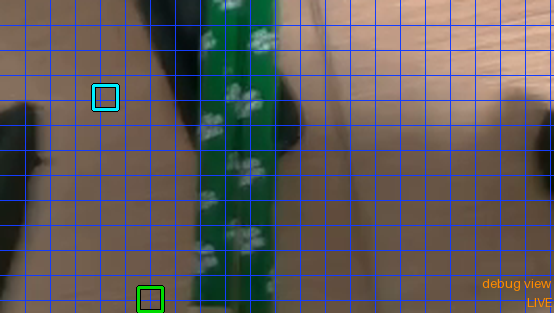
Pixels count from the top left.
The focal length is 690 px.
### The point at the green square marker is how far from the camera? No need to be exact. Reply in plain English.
Close to 14 centimetres.

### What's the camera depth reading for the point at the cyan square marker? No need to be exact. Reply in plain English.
The point at the cyan square marker sits about 14 centimetres away.

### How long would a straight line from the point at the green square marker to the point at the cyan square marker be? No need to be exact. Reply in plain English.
Estimated: 4 centimetres.

